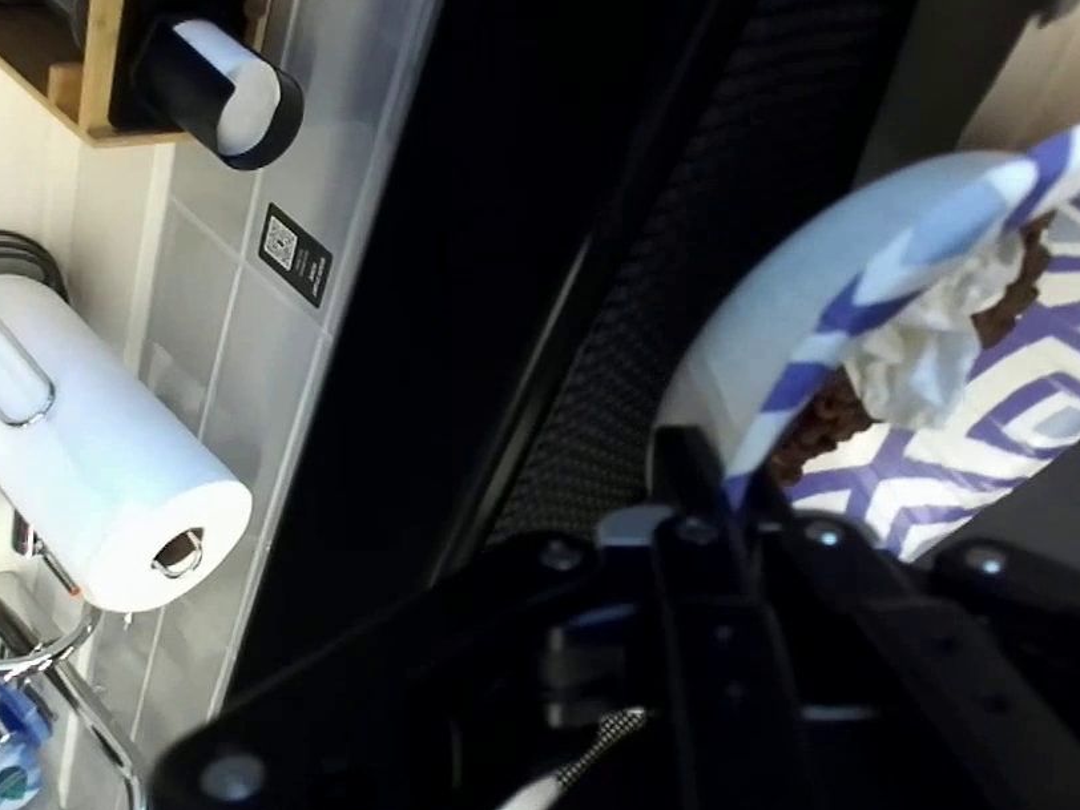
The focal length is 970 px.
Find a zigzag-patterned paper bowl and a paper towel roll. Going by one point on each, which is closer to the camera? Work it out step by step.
Zigzag-patterned paper bowl: pixel (933, 472), depth ≈ 23.8 cm
Paper towel roll: pixel (105, 472), depth ≈ 71.9 cm
Compare the depths: 23.8 < 71.9
Closer: zigzag-patterned paper bowl
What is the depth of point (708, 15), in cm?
14.3
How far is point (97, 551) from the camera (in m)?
0.707
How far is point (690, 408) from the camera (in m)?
0.164
